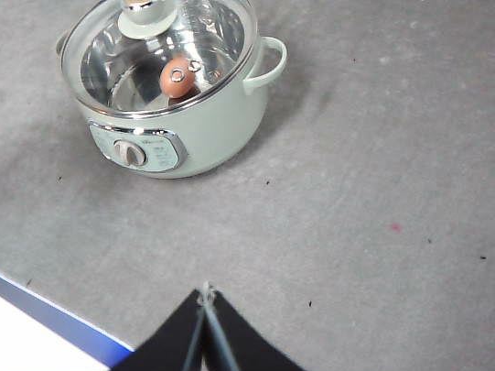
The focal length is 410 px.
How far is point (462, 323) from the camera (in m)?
0.405
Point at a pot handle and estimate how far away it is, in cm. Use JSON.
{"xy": [253, 82], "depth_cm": 45.1}
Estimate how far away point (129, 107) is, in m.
0.570
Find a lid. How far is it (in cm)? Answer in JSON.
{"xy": [142, 59], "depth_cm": 56.1}
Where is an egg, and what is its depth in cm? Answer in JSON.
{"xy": [177, 78], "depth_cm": 52.4}
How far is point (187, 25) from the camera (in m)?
0.530
